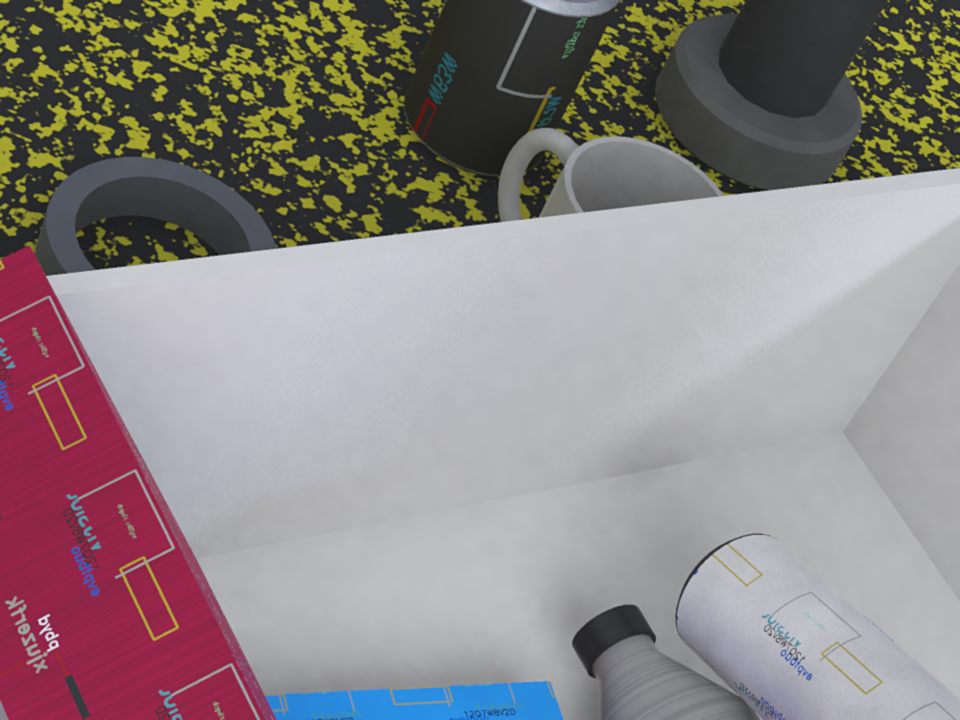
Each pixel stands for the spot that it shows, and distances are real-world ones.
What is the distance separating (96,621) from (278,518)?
1.003 feet

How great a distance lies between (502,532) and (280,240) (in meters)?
0.177

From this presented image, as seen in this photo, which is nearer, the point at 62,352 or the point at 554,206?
the point at 62,352

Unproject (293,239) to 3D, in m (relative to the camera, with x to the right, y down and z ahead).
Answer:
(-0.084, -0.054, 1.034)

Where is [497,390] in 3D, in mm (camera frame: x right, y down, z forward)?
(7, 12, 896)

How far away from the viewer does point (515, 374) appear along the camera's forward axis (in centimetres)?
89.3

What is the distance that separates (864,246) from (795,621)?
0.187 metres

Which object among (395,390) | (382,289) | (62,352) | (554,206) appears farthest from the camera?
(554,206)

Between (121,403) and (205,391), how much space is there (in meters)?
0.032

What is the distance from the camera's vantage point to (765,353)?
0.974 meters

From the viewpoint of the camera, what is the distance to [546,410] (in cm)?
92.6

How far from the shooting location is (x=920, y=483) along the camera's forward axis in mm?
1031

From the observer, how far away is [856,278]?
960 millimetres

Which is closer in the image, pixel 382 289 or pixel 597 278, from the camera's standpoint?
pixel 382 289

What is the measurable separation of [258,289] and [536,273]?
119 mm

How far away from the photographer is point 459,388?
34.71 inches

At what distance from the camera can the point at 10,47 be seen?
1056mm

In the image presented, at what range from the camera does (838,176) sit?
1211mm

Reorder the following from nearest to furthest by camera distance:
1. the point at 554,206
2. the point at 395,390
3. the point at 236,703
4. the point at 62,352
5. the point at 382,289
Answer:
the point at 236,703 → the point at 62,352 → the point at 382,289 → the point at 395,390 → the point at 554,206

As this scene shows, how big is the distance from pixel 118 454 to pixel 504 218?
1.496 ft

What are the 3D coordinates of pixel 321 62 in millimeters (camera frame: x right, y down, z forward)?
(-78, -146, 1126)

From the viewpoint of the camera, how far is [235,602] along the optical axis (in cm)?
88.2
